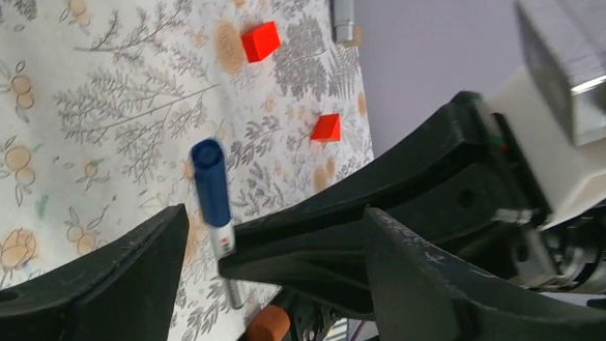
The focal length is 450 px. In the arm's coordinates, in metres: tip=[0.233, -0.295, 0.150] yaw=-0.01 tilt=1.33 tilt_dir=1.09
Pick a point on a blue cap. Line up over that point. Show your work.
Blue cap: pixel (207, 155)
Where the gripper would land: (18, 222)
Error right in the image ~ -0.013 m (measured in the arm's xy plane; from this camera angle, the point appears right of the landing spot)
Error up in the image ~ 0.021 m
Image right, in the arm's axes = (cos(yaw), sin(yaw)) = (cos(-0.01), sin(-0.01)) = (1.000, -0.010)
Image up, in the arm's axes = (-sin(yaw), cos(yaw)) = (0.010, 1.000)
Move = error right * image right + error up * image up = -0.013 * (1.000, -0.010) + 0.021 * (0.010, 1.000) = (-0.013, 0.021) m
Goal = tip + move = (0.233, -0.295) + (-0.013, 0.021) = (0.220, -0.274) m
Distance to move = sqrt((-0.013)**2 + 0.021**2) = 0.025 m
Lined up before the move (within 0.02 m)? 0.025 >= 0.02, so no
